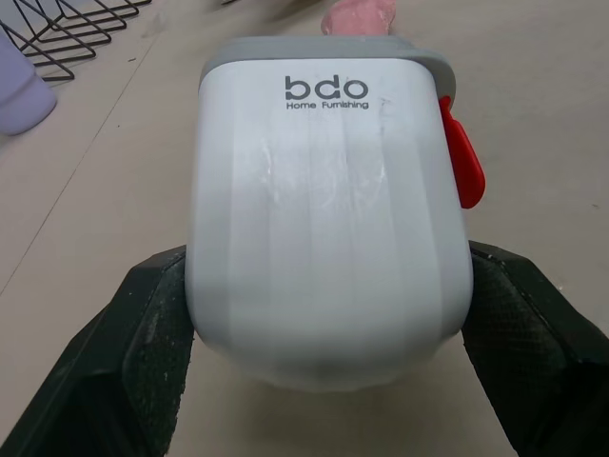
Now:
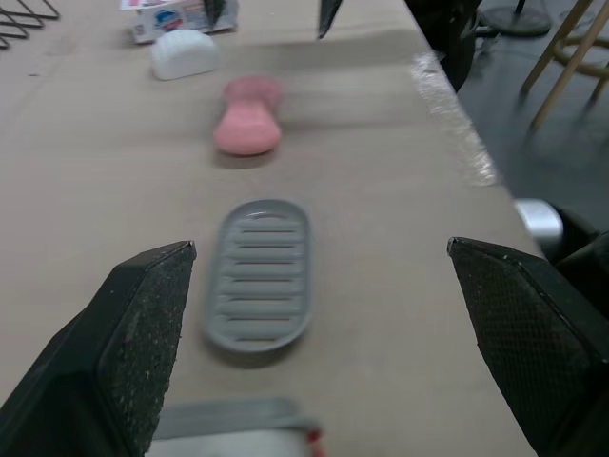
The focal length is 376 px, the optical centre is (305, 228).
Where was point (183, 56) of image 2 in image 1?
out of view
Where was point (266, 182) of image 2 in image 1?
hidden
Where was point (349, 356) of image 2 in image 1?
hidden
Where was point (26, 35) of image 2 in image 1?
[126, 24]
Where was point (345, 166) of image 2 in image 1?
[504, 78]
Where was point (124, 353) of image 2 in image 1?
on the gripper
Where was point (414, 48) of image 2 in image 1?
out of view
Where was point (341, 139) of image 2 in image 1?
[489, 45]
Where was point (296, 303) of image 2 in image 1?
hidden
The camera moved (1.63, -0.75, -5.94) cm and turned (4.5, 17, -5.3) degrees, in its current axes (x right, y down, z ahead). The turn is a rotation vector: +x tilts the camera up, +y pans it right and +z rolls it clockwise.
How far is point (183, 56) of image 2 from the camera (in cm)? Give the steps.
In image 1: out of view, so can't triangulate
Estimated depth ≈ 35.4 cm
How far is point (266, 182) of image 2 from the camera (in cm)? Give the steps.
In image 1: hidden, so can't triangulate
Estimated depth ≈ 26.1 cm
